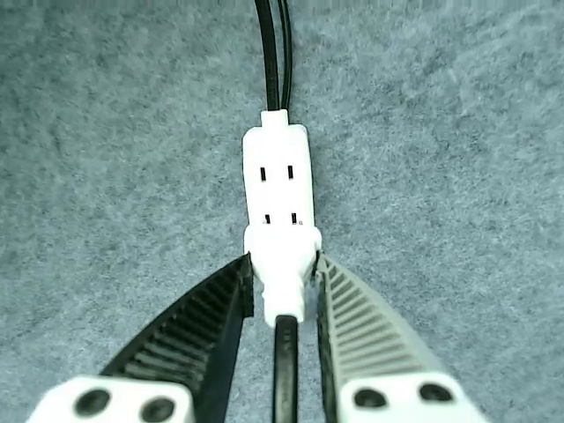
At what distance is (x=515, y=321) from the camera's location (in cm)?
20.6

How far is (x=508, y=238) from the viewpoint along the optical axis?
19.4cm

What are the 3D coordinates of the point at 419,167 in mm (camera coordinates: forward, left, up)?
(189, -64, 21)

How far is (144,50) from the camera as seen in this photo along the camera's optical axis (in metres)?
0.188

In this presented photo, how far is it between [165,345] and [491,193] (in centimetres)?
16.4

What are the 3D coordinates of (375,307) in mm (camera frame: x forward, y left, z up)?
(102, -24, -24)

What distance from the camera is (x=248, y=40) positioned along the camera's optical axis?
0.182 metres

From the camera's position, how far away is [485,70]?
17.5cm

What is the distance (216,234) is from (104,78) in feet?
0.306

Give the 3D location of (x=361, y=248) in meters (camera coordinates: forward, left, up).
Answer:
(0.203, -0.040, -0.019)

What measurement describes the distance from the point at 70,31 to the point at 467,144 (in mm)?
193

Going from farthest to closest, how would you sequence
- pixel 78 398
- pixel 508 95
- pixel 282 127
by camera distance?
pixel 508 95
pixel 282 127
pixel 78 398

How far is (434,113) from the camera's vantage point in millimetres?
182

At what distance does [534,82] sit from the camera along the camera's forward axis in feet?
0.571

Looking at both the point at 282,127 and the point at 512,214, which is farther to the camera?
the point at 512,214

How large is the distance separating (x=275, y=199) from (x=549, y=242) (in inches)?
5.47

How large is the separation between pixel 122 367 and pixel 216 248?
0.129 m

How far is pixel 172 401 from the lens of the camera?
7.3cm

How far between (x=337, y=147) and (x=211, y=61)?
7.1 cm

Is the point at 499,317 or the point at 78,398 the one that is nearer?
the point at 78,398

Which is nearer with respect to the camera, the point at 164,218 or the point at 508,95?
the point at 508,95

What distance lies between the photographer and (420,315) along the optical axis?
0.211m

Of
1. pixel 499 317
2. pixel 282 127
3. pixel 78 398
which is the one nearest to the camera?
pixel 78 398
